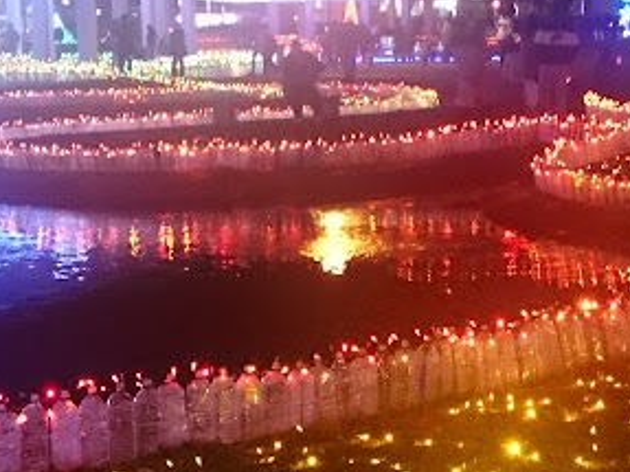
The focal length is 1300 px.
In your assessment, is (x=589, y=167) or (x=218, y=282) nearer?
(x=218, y=282)

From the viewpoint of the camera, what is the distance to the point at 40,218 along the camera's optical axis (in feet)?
43.9

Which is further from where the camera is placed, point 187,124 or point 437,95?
point 437,95

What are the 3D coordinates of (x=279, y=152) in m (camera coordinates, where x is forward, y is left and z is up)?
(15.83, 0.43, 1.02)

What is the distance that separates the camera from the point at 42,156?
52.7ft

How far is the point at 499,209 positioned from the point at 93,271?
504 centimetres

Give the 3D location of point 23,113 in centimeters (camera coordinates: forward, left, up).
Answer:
(2578, 585, 246)

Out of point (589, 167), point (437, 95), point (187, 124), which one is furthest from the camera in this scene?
point (437, 95)

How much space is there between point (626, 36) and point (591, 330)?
174ft

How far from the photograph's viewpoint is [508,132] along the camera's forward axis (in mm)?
18343

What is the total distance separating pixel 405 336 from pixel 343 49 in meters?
24.1

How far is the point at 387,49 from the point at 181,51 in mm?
18999

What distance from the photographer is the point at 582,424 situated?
6.61 m

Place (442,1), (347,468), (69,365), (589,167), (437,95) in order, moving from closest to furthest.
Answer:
(347,468)
(69,365)
(589,167)
(437,95)
(442,1)

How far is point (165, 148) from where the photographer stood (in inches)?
637

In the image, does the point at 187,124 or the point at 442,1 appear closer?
the point at 187,124

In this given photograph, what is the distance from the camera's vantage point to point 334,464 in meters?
6.17

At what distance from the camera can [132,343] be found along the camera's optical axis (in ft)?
27.4

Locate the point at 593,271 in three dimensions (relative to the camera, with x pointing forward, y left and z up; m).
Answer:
(10.74, -2.27, -0.28)

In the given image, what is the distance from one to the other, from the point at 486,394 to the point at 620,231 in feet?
18.0

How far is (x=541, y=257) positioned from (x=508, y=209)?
2651 millimetres

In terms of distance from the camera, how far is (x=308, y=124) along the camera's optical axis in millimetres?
20159

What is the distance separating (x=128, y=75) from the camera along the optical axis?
33917 mm
